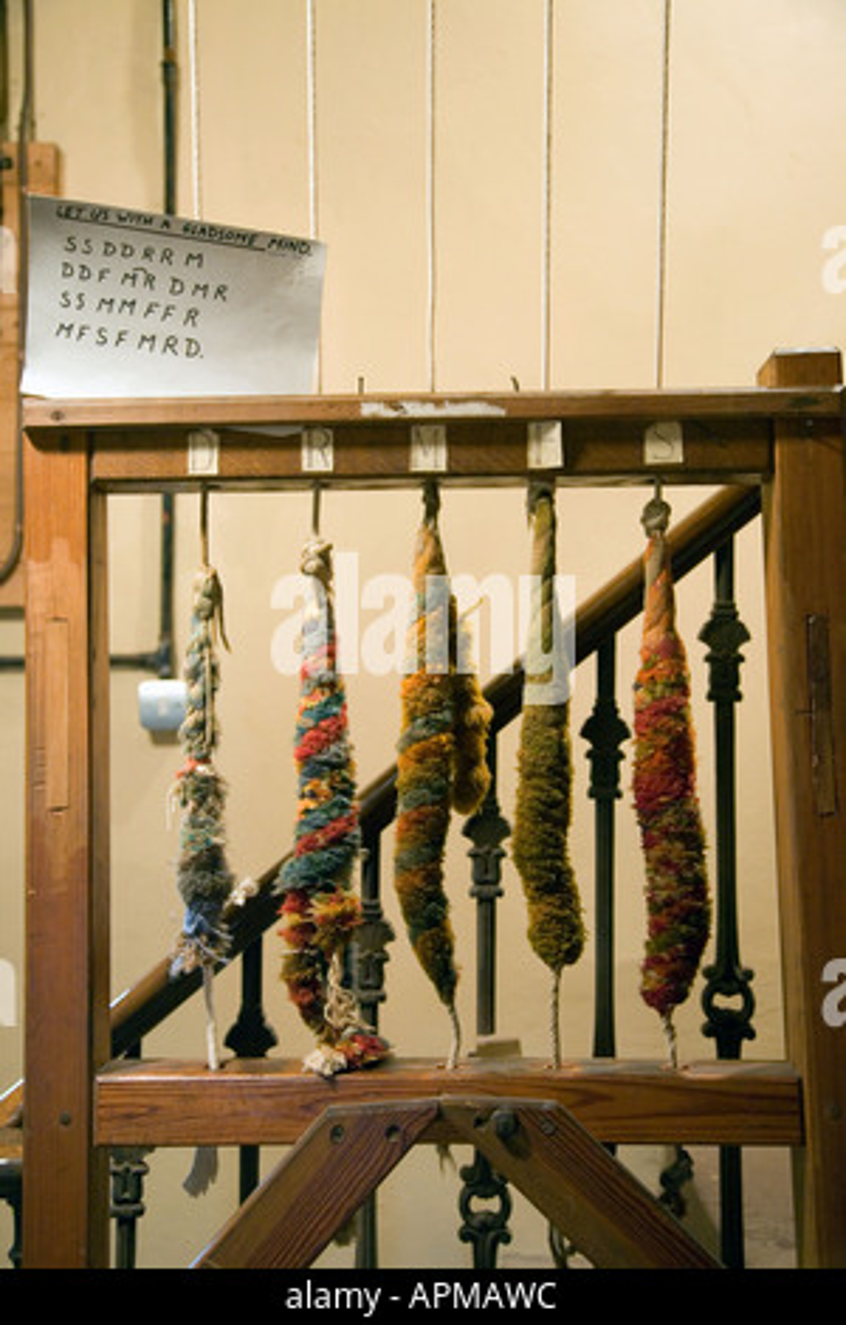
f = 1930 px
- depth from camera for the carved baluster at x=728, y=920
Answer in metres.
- 2.40 metres
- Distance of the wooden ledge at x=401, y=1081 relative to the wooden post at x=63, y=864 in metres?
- 0.40 metres
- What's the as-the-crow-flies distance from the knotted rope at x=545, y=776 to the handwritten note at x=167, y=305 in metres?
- 0.60 metres
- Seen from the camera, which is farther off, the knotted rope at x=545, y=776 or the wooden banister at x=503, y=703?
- the wooden banister
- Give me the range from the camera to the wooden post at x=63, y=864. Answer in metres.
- 1.92 metres
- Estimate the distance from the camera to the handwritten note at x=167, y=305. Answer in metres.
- 1.94 metres
